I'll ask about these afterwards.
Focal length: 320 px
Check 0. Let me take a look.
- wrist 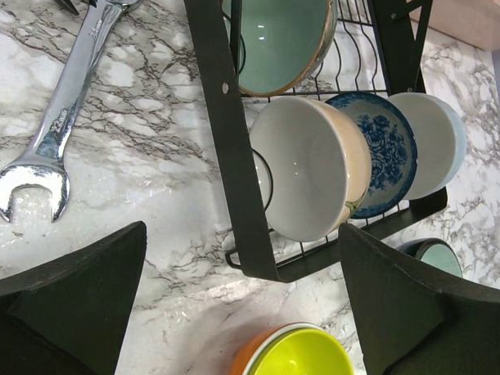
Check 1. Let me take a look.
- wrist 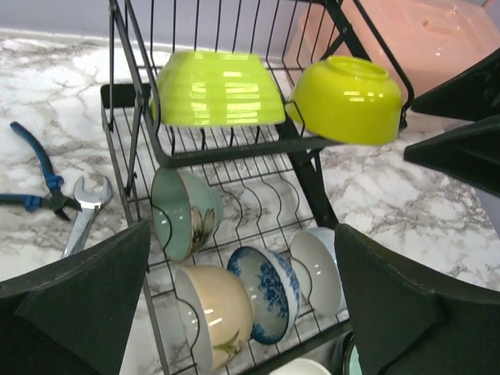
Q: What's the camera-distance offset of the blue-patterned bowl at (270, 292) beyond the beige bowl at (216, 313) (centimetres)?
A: The blue-patterned bowl at (270, 292) is more remote from the camera than the beige bowl at (216, 313) by 7.6 centimetres.
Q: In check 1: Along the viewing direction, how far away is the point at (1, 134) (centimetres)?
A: Relative to the camera, the point at (1, 134) sits at a depth of 42.6 centimetres.
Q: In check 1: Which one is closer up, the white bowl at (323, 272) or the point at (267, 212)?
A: In the depth comparison of the white bowl at (323, 272) and the point at (267, 212), the closer one is the white bowl at (323, 272).
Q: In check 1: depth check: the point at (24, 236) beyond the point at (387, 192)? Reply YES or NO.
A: NO
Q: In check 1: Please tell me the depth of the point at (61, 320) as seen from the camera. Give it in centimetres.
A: The camera depth at the point at (61, 320) is 8.1 centimetres.
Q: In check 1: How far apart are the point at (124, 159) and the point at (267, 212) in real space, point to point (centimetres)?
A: Straight-line distance, the point at (124, 159) to the point at (267, 212): 23.3 centimetres.
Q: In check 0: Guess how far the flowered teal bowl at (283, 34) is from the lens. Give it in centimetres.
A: The flowered teal bowl at (283, 34) sits 27.8 centimetres from the camera.
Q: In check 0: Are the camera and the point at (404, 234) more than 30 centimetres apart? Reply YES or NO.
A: YES
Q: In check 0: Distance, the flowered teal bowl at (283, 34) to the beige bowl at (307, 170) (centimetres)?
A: As the crow flies, the flowered teal bowl at (283, 34) to the beige bowl at (307, 170) is 12.0 centimetres.
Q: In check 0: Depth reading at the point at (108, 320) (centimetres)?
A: In camera coordinates, the point at (108, 320) has a depth of 11.1 centimetres.
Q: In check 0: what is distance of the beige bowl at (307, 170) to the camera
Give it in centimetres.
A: The beige bowl at (307, 170) has a depth from the camera of 28.0 centimetres.
